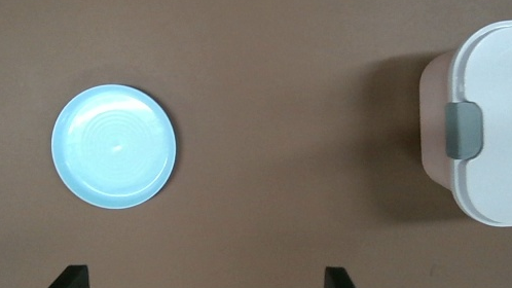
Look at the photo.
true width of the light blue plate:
188 millimeters
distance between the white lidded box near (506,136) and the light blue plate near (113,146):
515 millimeters
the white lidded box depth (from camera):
449 millimeters
